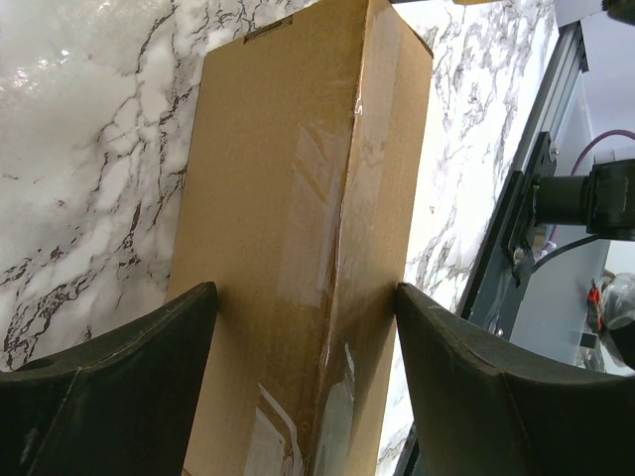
distance, fingertips to the box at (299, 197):
4 centimetres
